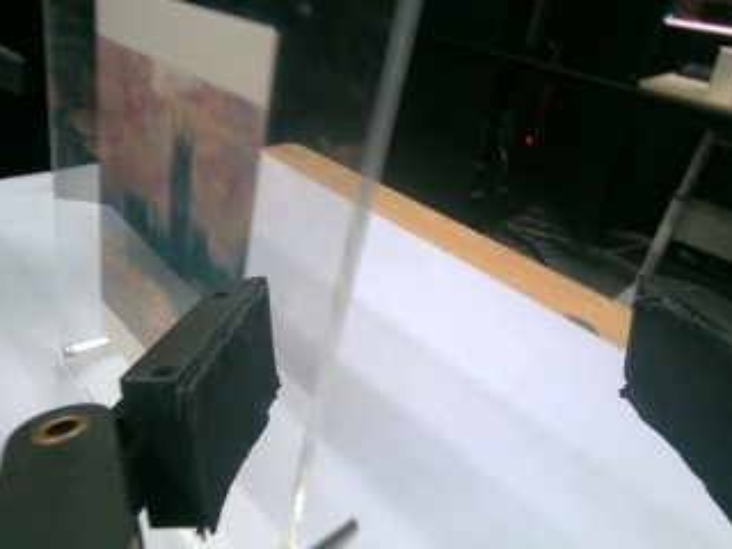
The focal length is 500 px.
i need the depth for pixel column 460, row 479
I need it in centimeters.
30.3 centimeters
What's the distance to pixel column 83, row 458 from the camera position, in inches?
2.2 inches
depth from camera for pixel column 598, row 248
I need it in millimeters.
1902 millimeters
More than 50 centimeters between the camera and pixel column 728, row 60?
yep
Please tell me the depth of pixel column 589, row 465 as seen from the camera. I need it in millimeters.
317 millimeters
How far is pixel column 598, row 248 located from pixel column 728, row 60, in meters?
0.955 meters
